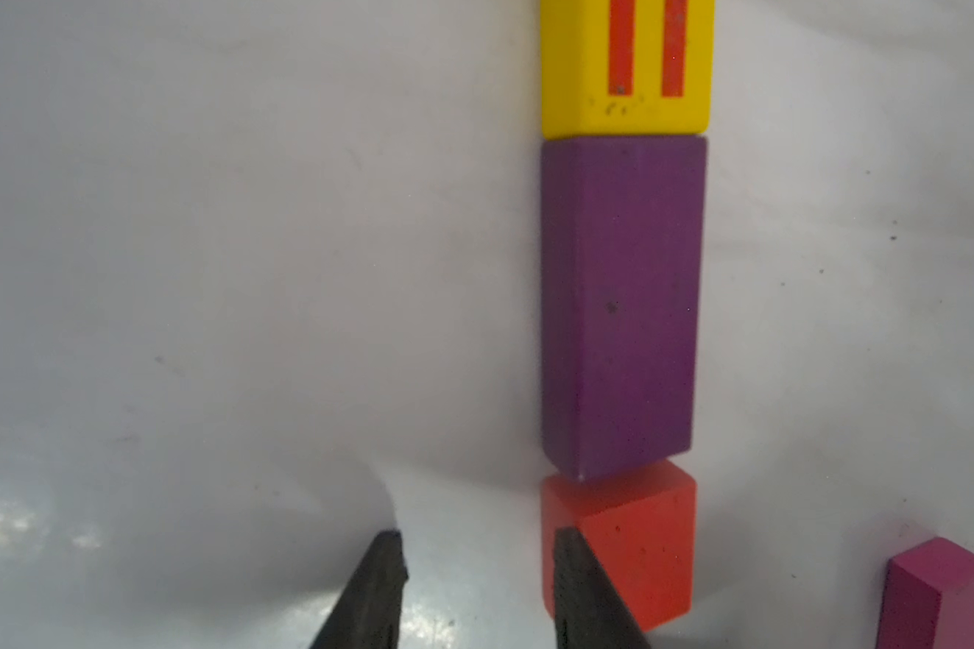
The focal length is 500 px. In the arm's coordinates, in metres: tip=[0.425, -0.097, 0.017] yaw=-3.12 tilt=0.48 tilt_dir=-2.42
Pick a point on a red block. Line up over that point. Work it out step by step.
Red block: at (630, 513)
Spot straight below the gripper: (467, 535)
Offset right in the picture ~ 0.028 m
Offset up in the picture ~ 0.007 m
Picture right, in the arm's axes = (cos(yaw), sin(yaw)) = (cos(-3.12), sin(-3.12)) = (-1.000, -0.022)
Picture up, in the arm's axes = (-sin(yaw), cos(yaw)) = (0.022, -1.000)
Move = offset right * picture right + offset up * picture up = 0.028 * (-1.000, -0.022) + 0.007 * (0.022, -1.000) = (-0.028, -0.008) m
Goal = tip + move = (0.425, -0.097) + (-0.028, -0.008) = (0.397, -0.105) m
Distance to move = sqrt((-0.028)**2 + (-0.008)**2) = 0.029 m
Already lined up (within 0.02 m)? 0.029 >= 0.02, so no
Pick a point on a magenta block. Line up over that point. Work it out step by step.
Magenta block: at (939, 577)
Spot straight below the gripper: (467, 535)
Offset right in the picture ~ 0.155 m
Offset up in the picture ~ -0.048 m
Picture right, in the arm's axes = (cos(yaw), sin(yaw)) = (cos(-3.12), sin(-3.12)) = (-1.000, -0.022)
Picture up, in the arm's axes = (-sin(yaw), cos(yaw)) = (0.022, -1.000)
Move = offset right * picture right + offset up * picture up = 0.155 * (-1.000, -0.022) + (-0.048) * (0.022, -1.000) = (-0.156, 0.045) m
Goal = tip + move = (0.425, -0.097) + (-0.156, 0.045) = (0.269, -0.052) m
Distance to move = sqrt((-0.156)**2 + 0.045**2) = 0.162 m
Already lined up (within 0.02 m)? 0.162 >= 0.02, so no
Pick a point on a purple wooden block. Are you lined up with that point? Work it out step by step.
Purple wooden block: at (620, 188)
Spot straight below the gripper: (467, 535)
Offset right in the picture ~ 0.023 m
Offset up in the picture ~ 0.066 m
Picture right, in the arm's axes = (cos(yaw), sin(yaw)) = (cos(-3.12), sin(-3.12)) = (-1.000, -0.022)
Picture up, in the arm's axes = (-sin(yaw), cos(yaw)) = (0.022, -1.000)
Move = offset right * picture right + offset up * picture up = 0.023 * (-1.000, -0.022) + 0.066 * (0.022, -1.000) = (-0.022, -0.067) m
Goal = tip + move = (0.425, -0.097) + (-0.022, -0.067) = (0.403, -0.164) m
Distance to move = sqrt((-0.022)**2 + (-0.067)**2) = 0.071 m
Lined up (within 0.02 m)? 0.071 >= 0.02, so no
